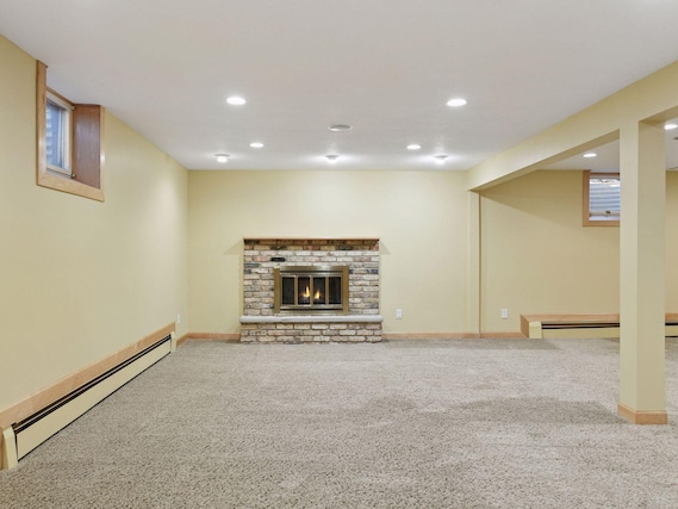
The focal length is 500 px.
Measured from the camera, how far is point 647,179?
348cm

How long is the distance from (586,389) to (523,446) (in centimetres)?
171

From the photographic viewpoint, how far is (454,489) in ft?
8.31

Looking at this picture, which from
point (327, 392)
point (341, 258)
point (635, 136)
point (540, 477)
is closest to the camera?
point (540, 477)

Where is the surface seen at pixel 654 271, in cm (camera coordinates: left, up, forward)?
(-216, -11, 350)

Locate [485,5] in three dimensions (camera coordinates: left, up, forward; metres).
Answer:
(-0.69, 1.17, 2.38)

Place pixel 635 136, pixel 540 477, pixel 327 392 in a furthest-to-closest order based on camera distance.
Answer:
pixel 327 392, pixel 635 136, pixel 540 477

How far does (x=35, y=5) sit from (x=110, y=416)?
8.85 ft

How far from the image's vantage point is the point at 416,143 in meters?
5.36

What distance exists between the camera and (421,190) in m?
7.19

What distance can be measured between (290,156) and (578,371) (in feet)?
12.9

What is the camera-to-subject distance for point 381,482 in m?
2.60

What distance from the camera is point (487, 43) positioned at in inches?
111

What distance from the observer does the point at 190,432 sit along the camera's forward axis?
10.8 ft

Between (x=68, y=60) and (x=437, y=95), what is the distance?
251 cm

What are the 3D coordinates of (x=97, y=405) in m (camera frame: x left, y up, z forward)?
(1.89, -1.18, 3.85)

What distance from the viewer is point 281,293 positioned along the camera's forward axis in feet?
22.8

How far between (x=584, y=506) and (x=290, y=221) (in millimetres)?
5304

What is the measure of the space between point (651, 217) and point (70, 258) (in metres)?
4.06

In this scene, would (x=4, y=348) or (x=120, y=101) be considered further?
(x=120, y=101)

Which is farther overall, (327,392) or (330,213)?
(330,213)

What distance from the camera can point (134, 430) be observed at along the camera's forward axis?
10.9ft

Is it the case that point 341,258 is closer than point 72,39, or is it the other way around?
point 72,39
